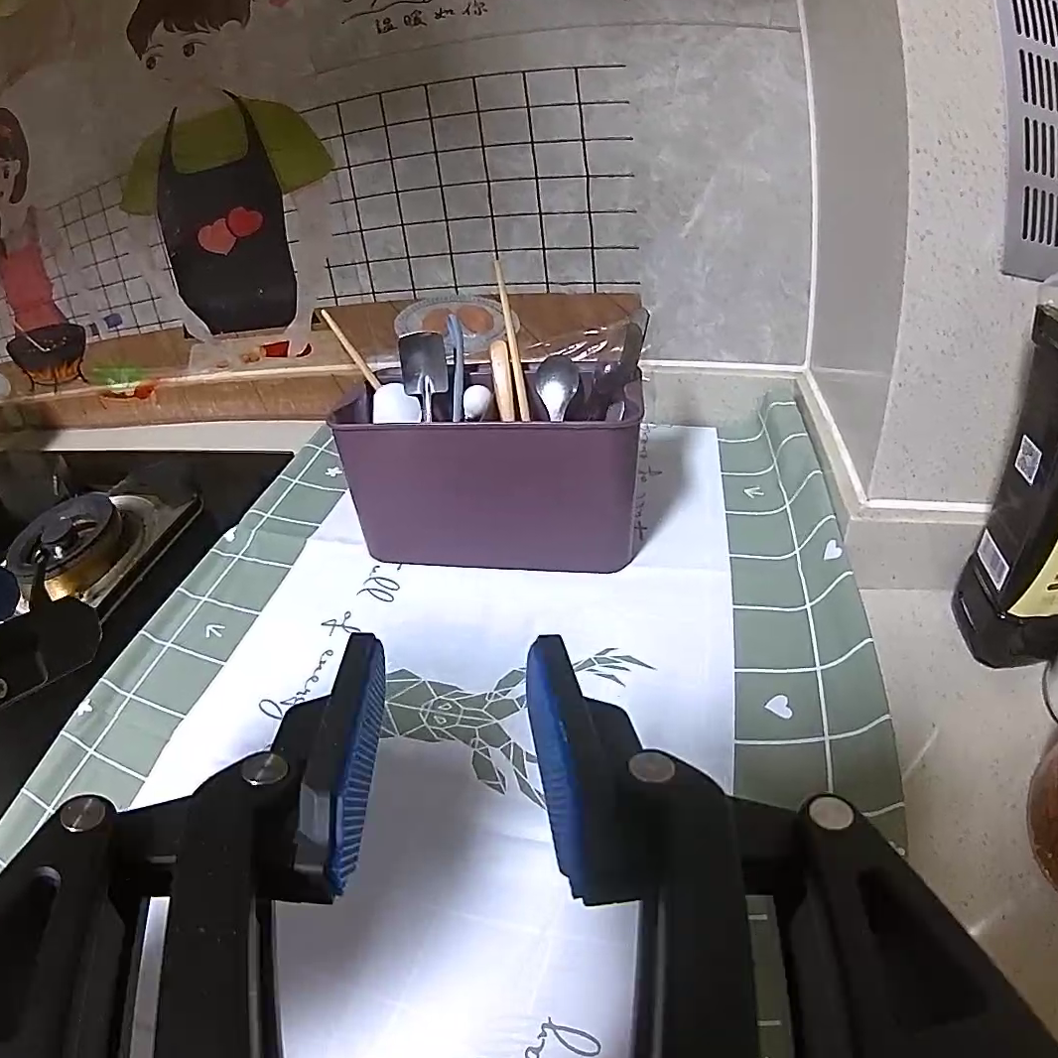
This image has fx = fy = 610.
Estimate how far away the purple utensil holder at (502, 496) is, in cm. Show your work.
Actual size ≈ 17.8 cm
Edge pixels: (350, 487), (636, 473)
Apparent size = √((636 − 350)² + (487 − 473)²) = 286 px
Depth = focal length × actual size / apparent size = 610 × 17.8 / 286 = 38.0 cm
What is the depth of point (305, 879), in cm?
6.4
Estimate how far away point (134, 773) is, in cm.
28.9
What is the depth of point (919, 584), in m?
0.308
